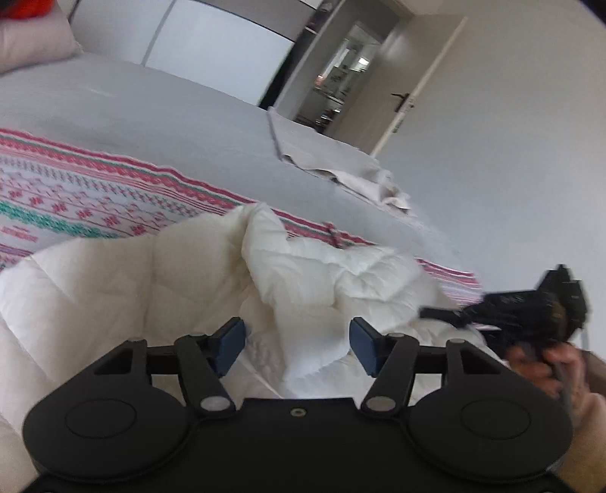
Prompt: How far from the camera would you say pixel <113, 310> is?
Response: approx. 14.3 centimeters

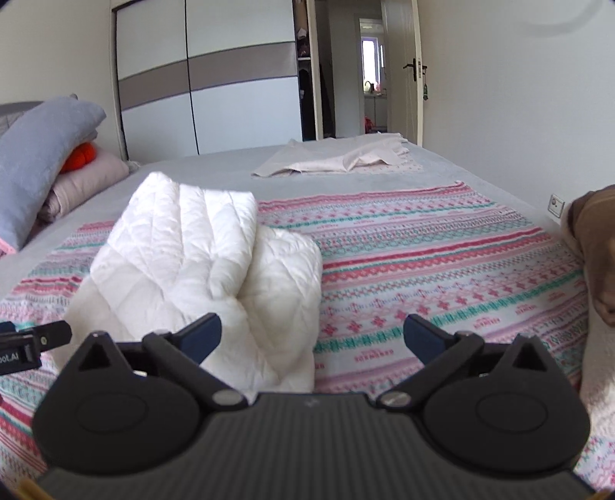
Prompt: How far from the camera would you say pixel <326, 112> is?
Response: approx. 327.0 centimeters

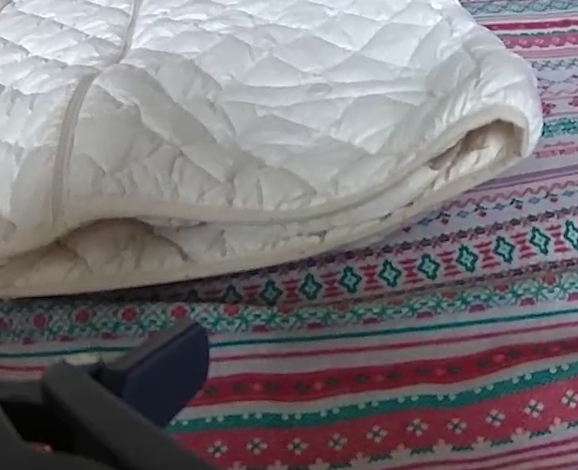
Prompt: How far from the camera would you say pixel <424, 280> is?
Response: approx. 24.9 centimeters

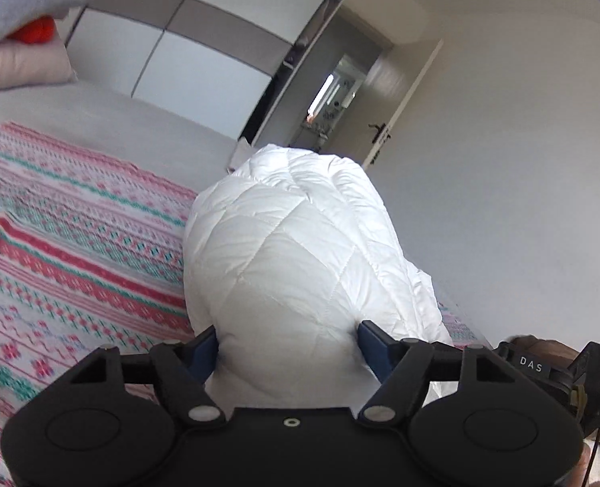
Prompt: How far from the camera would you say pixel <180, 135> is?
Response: approx. 87.3 centimeters

